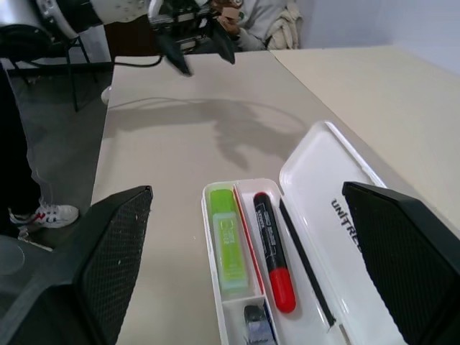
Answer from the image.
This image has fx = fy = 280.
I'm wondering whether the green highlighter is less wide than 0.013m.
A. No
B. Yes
A
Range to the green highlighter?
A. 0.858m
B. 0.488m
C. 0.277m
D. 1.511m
C
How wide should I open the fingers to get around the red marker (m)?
0.018m
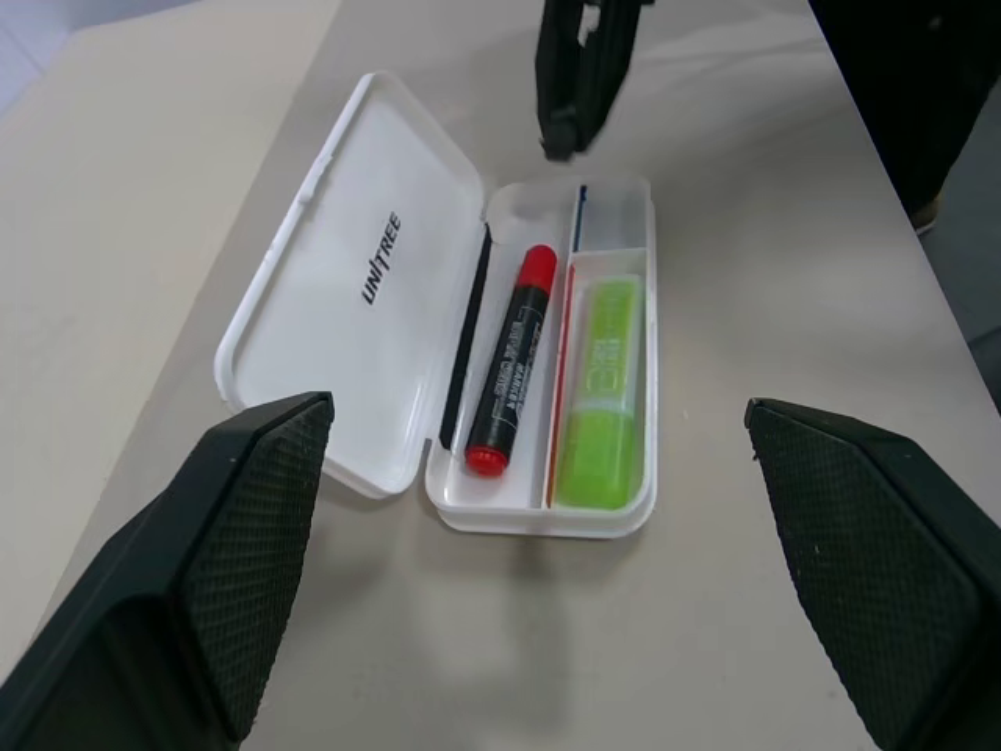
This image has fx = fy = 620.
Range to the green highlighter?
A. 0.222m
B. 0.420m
A
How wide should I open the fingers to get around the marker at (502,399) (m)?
0.015m
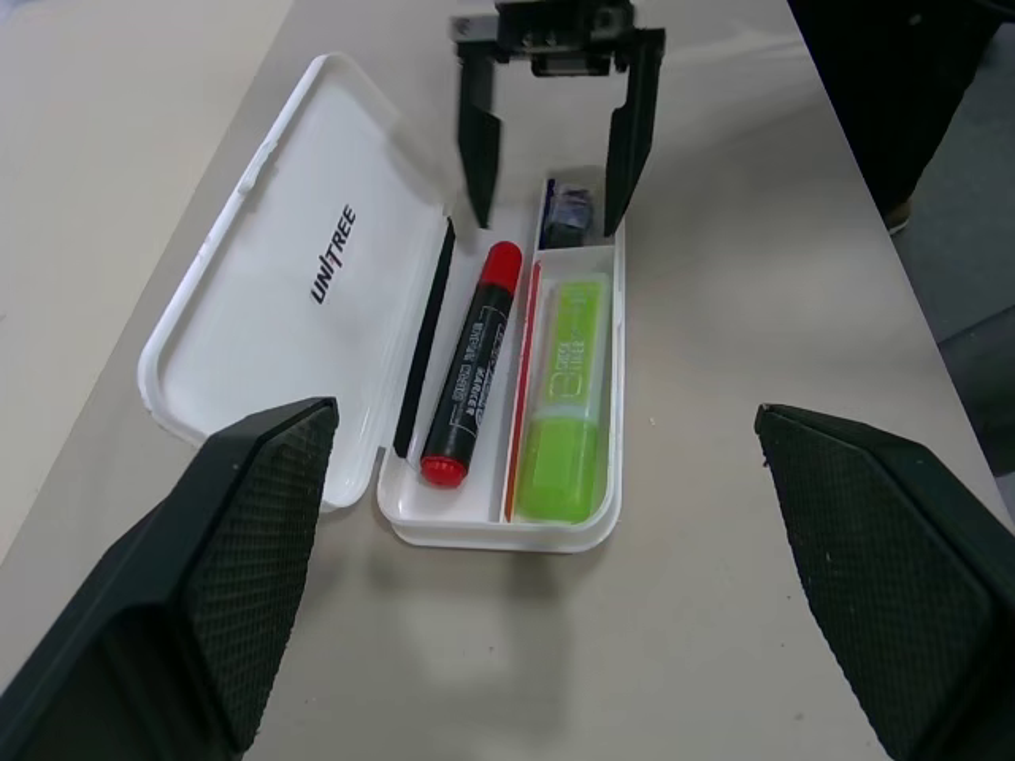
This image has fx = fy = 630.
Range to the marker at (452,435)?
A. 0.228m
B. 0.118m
A
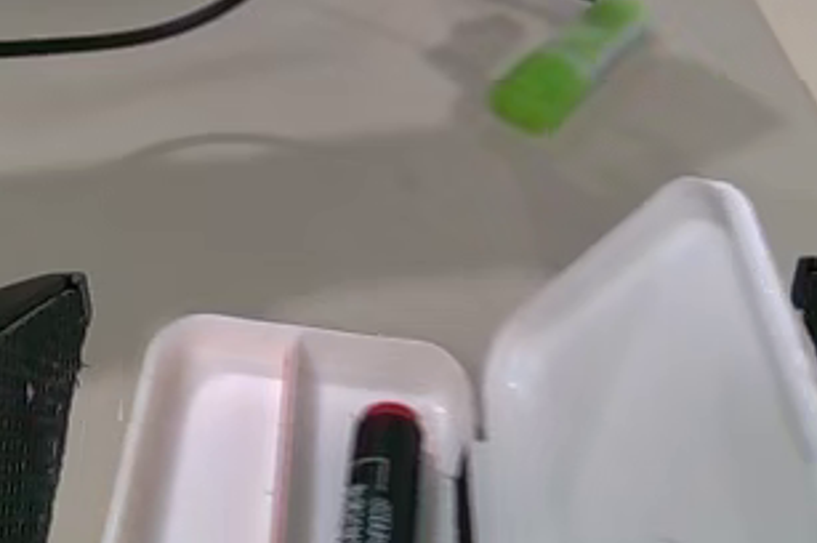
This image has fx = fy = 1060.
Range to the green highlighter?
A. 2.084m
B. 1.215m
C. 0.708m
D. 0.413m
D
